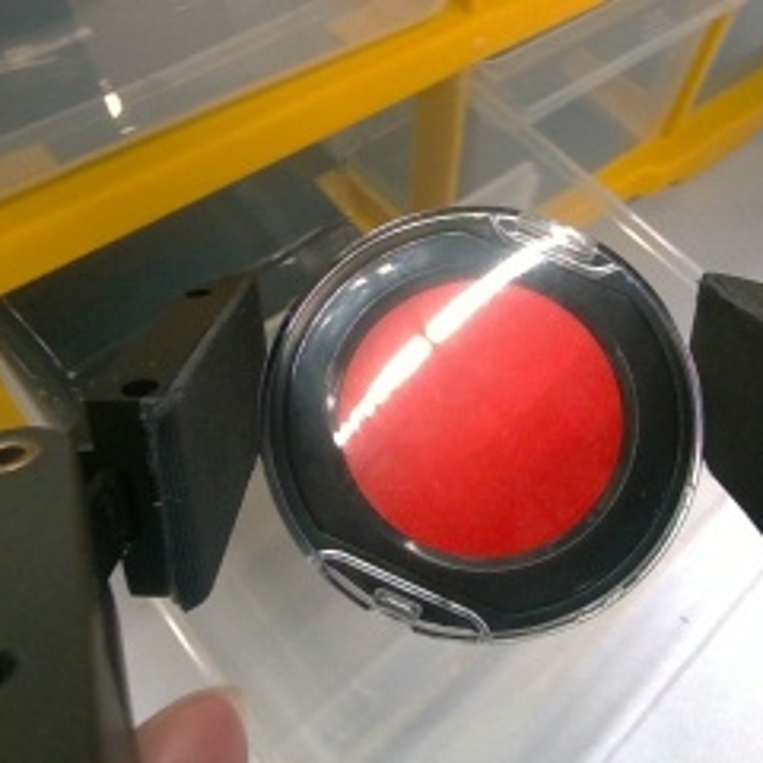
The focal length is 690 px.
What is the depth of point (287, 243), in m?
0.259
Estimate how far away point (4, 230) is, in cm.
11.8
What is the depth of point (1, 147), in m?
0.114
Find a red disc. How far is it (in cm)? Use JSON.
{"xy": [481, 418], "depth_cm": 8.9}
